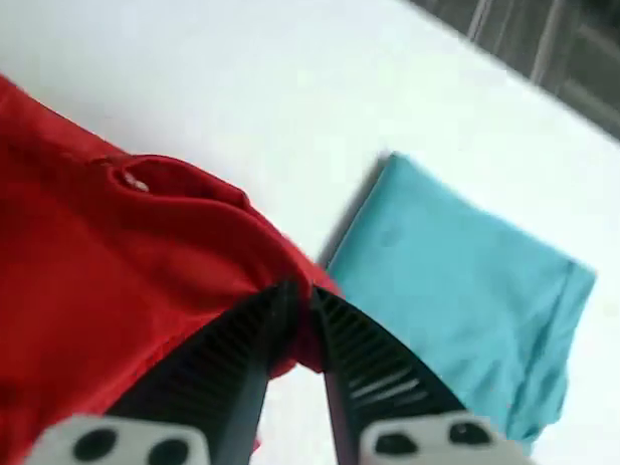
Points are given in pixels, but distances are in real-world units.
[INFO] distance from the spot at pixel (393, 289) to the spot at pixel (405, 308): 14 mm.
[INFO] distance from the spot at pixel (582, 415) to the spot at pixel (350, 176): 241 mm.
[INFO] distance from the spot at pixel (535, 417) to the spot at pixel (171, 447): 268 mm.
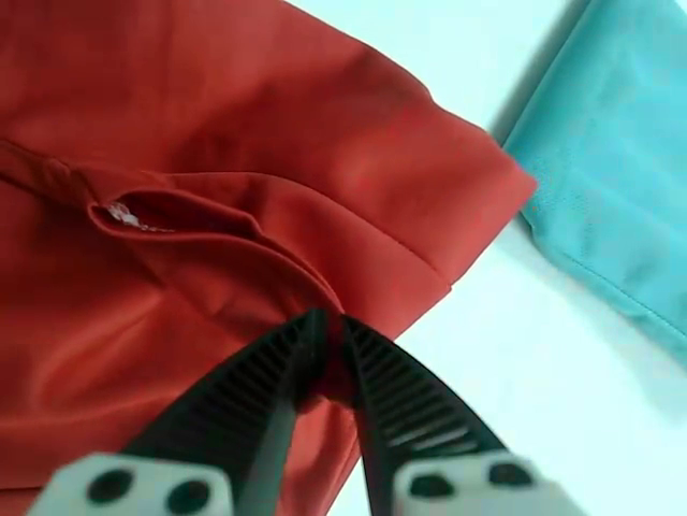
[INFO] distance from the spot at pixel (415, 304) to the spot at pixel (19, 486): 140 mm.
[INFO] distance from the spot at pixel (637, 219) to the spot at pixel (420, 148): 95 mm.
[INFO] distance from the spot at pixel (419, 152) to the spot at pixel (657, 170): 103 mm.
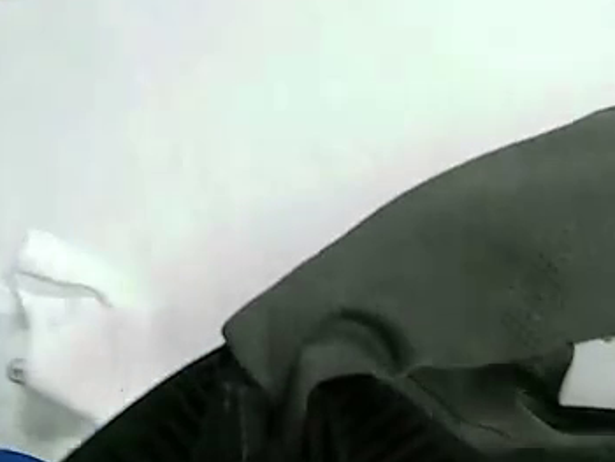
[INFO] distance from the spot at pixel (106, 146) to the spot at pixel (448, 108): 192 mm.
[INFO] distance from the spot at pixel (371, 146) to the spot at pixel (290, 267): 75 mm.
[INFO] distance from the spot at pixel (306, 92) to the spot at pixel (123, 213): 118 mm.
